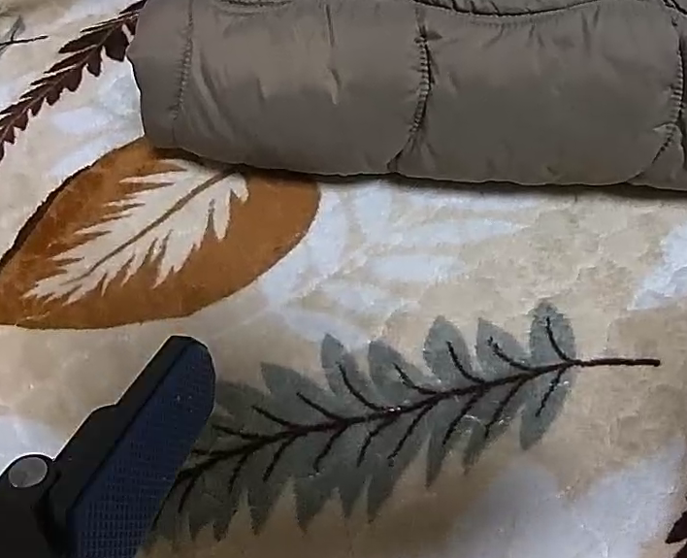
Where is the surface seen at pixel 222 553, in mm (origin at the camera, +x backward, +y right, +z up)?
(-193, -46, -97)

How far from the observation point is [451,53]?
0.656 feet

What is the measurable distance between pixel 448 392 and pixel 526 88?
114mm

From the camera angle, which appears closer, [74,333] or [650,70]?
[650,70]

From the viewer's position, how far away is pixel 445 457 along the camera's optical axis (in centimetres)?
20.0

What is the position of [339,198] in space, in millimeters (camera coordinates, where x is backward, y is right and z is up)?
(-266, -2, 36)

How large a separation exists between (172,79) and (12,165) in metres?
0.129

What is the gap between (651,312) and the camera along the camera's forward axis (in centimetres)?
21.6

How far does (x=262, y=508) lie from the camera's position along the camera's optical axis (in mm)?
200

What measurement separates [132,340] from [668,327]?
0.705ft

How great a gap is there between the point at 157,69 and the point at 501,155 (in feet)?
0.479

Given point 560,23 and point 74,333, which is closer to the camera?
point 560,23

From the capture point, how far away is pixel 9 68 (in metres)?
0.338

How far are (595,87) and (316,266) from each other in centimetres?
13.1

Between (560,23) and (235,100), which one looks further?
(235,100)

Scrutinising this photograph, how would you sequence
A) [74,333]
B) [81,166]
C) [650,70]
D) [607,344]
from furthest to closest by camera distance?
[81,166], [74,333], [607,344], [650,70]

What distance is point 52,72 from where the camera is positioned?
1.079ft

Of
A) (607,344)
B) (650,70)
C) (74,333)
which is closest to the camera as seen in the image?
(650,70)

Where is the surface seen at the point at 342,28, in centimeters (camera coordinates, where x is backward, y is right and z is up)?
(-21.0, -0.3, 9.3)

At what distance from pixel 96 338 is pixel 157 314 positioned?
2.9cm

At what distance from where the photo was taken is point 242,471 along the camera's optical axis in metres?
0.207

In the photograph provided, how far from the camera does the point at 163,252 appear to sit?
0.843 feet

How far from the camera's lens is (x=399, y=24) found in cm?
20.5
